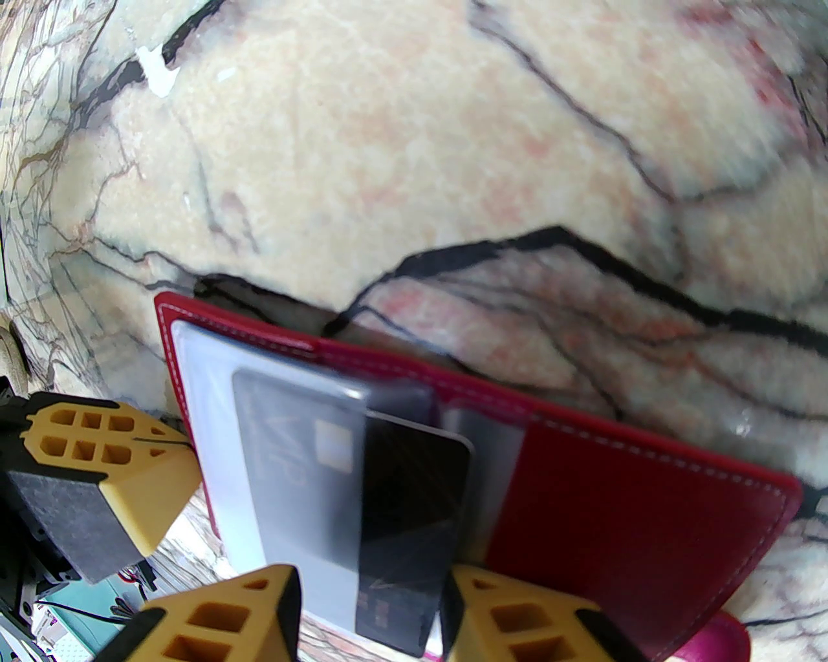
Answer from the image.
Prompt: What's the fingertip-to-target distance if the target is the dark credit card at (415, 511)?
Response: Around 0.6 inches

